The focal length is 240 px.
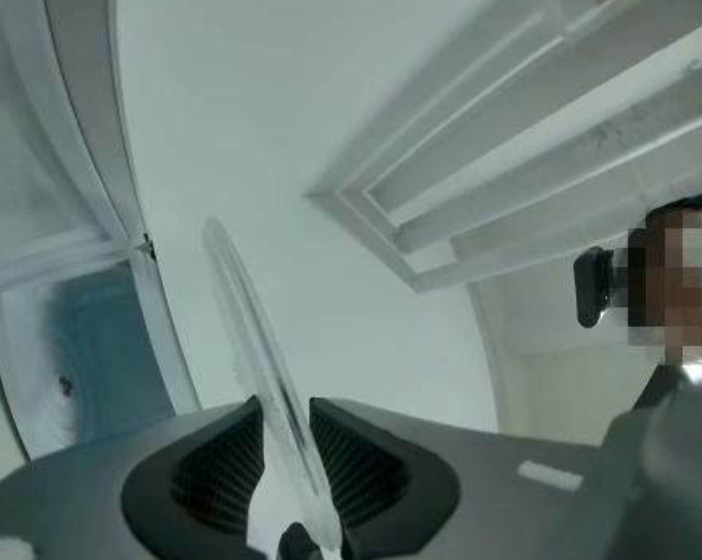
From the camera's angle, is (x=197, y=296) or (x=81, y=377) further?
(x=197, y=296)

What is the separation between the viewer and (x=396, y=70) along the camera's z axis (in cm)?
46.4

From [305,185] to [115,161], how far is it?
0.79 meters

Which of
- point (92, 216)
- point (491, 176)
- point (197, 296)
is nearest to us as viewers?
point (92, 216)

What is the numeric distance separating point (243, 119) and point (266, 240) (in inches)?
15.30

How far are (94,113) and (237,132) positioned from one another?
475mm

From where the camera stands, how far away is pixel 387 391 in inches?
35.76

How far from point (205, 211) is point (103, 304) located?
40.2 centimetres

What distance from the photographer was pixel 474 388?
4.430 ft

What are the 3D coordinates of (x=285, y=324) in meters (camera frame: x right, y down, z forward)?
(-0.195, 0.136, 0.715)

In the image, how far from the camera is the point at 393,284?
3.525ft

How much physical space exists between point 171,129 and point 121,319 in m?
0.40

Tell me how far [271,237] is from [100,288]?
519mm

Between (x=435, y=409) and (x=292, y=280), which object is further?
(x=435, y=409)

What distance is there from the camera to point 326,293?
839 millimetres

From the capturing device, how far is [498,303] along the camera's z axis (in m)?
2.07

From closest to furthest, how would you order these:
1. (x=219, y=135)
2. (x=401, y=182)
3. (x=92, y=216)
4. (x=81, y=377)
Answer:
(x=92, y=216)
(x=81, y=377)
(x=219, y=135)
(x=401, y=182)

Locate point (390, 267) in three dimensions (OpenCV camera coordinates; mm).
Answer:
(174, -53, 1090)

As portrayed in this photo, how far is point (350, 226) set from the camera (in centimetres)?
99.7

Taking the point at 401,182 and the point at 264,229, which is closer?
the point at 264,229

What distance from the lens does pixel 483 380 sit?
145.5 cm

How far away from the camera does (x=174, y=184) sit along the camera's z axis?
0.48 meters

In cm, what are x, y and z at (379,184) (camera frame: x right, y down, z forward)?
(14.2, -44.8, 113.0)
